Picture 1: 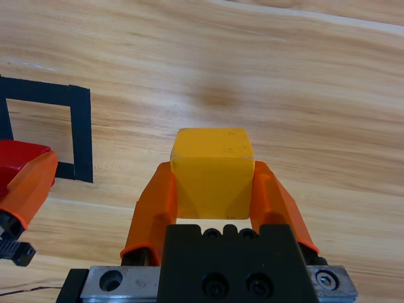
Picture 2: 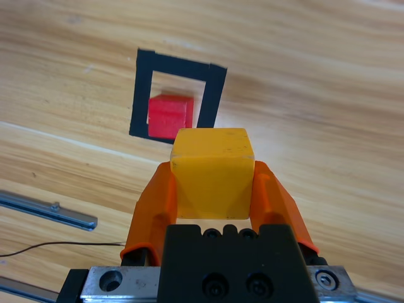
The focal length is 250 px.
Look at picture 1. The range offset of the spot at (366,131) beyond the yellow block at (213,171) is 116 millimetres.
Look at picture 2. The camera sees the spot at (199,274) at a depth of 66 millimetres.
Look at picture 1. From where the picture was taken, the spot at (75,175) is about 268 millimetres away.
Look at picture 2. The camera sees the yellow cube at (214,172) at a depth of 126 millimetres.
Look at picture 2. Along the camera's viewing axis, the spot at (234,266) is 68 millimetres out.
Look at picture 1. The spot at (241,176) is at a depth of 125 millimetres.
